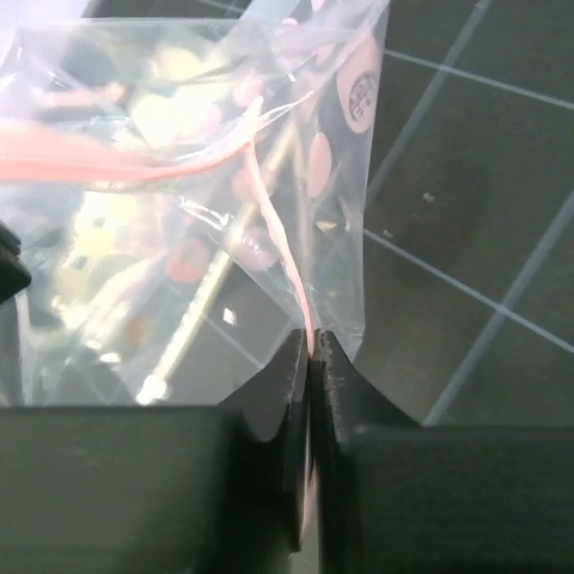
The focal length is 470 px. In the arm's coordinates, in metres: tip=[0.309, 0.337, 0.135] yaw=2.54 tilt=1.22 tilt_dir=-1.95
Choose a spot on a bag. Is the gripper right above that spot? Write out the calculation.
Bag: pixel (128, 136)
Going straight down, the gripper lands at: (431, 374)
Offset right in the picture: about -0.243 m
Offset up in the picture: about 0.211 m
Picture right, in the arm's axes = (cos(yaw), sin(yaw)) = (cos(2.54), sin(2.54)) = (-0.824, 0.566)
Picture up, in the arm's axes = (-sin(yaw), cos(yaw)) = (-0.566, -0.824)
Move = offset right * picture right + offset up * picture up = -0.243 * (-0.824, 0.566) + 0.211 * (-0.566, -0.824) = (0.081, -0.311) m
Goal = tip + move = (0.309, 0.337) + (0.081, -0.311) = (0.390, 0.026) m
Length of the move = sqrt(0.081^2 + (-0.311)^2) = 0.321 m
Lined up (within 0.02 m)? 0.321 >= 0.02, so no
